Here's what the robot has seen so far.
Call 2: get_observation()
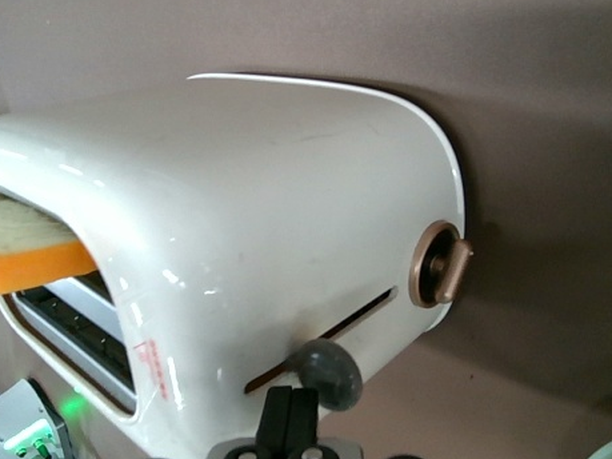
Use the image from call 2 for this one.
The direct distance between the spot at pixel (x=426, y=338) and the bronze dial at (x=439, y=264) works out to 93 mm.
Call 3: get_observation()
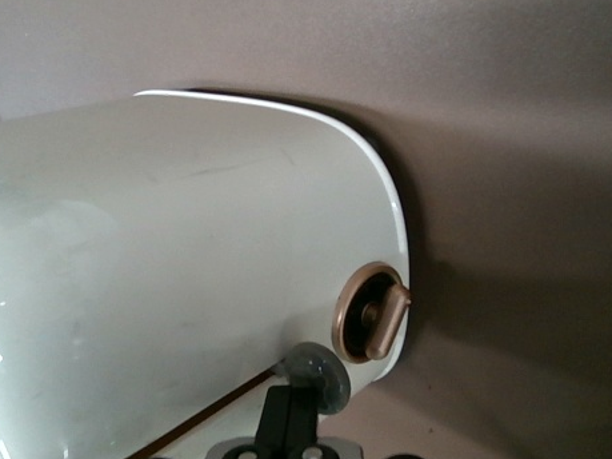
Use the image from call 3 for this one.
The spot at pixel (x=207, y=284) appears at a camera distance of 151 mm.
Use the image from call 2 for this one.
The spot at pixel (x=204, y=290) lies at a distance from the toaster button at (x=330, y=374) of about 45 mm.
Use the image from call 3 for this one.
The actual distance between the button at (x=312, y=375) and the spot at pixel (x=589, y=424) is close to 114 mm.
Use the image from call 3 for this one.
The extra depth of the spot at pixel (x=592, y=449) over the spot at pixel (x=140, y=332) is 52 mm.
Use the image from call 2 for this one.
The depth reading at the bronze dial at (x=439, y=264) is 223 mm.
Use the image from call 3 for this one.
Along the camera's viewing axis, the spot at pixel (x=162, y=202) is 156 mm out.
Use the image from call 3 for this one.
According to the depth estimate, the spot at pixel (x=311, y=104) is 242 mm from the camera.
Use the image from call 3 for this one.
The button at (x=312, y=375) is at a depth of 158 mm.
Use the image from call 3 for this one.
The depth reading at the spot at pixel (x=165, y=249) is 148 mm.
